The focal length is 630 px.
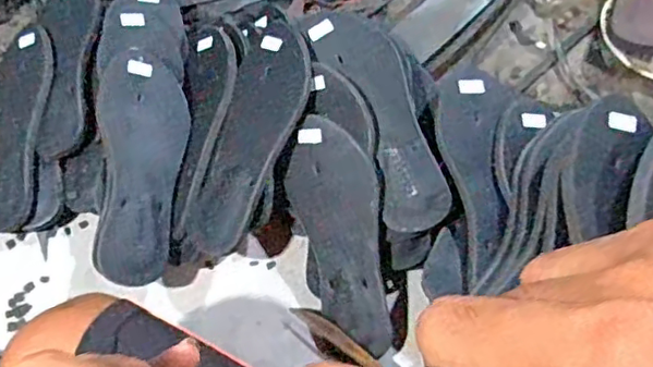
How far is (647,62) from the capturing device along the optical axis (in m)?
0.76

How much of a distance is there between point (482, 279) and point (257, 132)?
0.806ft

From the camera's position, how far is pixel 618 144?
1.746ft

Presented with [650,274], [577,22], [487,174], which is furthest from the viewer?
[577,22]

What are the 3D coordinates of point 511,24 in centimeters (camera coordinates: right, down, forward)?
(22.4, -19.5, 78.9)

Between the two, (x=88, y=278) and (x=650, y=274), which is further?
(x=88, y=278)

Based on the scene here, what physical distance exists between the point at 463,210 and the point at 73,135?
0.41 m

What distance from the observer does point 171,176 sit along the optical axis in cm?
63.2

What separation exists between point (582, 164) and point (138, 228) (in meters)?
0.40

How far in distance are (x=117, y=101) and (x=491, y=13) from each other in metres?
0.42

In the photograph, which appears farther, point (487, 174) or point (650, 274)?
point (487, 174)

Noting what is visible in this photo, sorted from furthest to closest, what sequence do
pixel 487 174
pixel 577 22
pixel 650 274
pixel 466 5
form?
pixel 577 22 → pixel 466 5 → pixel 487 174 → pixel 650 274

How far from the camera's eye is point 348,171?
0.61 metres

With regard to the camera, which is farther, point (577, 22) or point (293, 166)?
point (577, 22)

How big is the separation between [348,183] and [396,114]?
8.1 cm

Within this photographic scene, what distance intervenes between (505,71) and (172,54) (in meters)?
0.39

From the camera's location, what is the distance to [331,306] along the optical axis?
0.62 m

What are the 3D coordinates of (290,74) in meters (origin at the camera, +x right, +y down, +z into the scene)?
(-0.036, -0.108, 0.616)

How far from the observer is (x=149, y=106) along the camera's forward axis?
2.096 feet

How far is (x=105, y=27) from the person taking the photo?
26.09 inches

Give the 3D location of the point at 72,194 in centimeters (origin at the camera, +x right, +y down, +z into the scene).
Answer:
(-27.3, 1.2, 65.2)

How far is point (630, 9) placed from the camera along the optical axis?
766mm

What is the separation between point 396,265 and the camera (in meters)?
0.62
